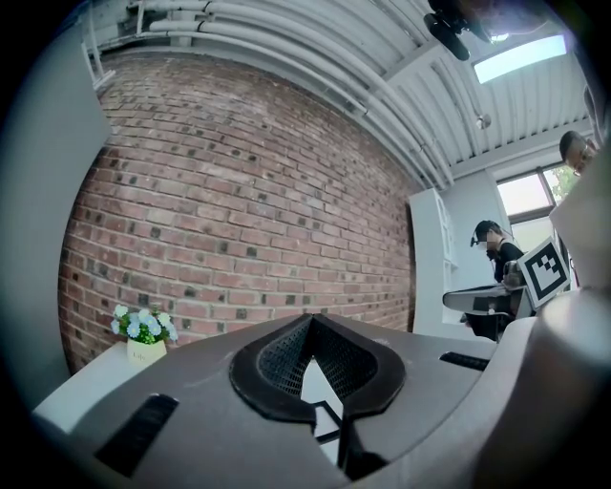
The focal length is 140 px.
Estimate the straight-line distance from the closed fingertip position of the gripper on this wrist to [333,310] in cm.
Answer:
64.1

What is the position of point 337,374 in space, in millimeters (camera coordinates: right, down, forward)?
(18, 82, 71)

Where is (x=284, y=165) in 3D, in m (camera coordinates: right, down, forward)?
(-0.121, -0.382, 0.654)

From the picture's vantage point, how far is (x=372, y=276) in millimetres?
860

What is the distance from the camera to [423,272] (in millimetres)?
1031

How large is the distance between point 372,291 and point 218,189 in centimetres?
97.9

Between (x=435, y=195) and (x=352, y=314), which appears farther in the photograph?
(x=435, y=195)

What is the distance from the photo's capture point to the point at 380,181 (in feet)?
3.611

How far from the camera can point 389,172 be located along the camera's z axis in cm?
125.2

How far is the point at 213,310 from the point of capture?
0.426 metres

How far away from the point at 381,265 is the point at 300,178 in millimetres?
758

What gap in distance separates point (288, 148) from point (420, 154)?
161.1cm

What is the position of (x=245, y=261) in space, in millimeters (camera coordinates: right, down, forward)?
(-235, 67, 514)

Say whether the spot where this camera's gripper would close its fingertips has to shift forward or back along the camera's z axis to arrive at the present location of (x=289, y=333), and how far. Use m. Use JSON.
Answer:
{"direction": "back", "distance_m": 0.032}

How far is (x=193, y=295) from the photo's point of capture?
401mm

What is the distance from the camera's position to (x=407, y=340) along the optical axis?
60mm

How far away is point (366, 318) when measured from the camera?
30.78 inches

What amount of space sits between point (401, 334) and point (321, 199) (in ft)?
2.394

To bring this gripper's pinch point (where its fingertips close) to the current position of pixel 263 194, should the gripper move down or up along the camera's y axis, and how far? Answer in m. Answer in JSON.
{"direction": "up", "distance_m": 0.263}

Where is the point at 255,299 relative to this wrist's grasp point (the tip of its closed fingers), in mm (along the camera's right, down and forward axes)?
(-209, 158, 397)

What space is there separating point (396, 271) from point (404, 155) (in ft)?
4.793

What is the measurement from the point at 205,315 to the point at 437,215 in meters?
1.637

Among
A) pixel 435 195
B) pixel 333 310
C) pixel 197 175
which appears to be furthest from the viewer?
pixel 435 195

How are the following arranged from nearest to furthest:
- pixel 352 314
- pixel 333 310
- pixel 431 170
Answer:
pixel 333 310, pixel 352 314, pixel 431 170

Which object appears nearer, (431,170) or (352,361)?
(352,361)

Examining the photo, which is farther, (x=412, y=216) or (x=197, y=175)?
(x=412, y=216)

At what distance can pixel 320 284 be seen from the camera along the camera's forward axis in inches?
26.01
